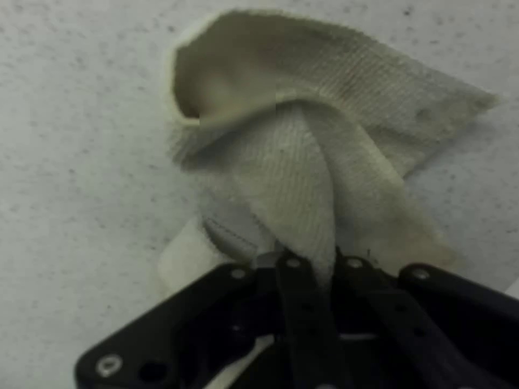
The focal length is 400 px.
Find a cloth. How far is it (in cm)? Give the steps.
Location: (311, 114)
Edge pixels: (323, 284), (335, 24)
Size in the image = √((335 - 323)² + (284 - 24)²) = 260 px
Actual size ≈ 8.8 cm
Depth = focal length · actual size / size in the image = 400 · 8.8 / 260 = 13.5 cm
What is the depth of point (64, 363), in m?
0.23
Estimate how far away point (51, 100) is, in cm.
15.4
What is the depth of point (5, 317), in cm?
21.2
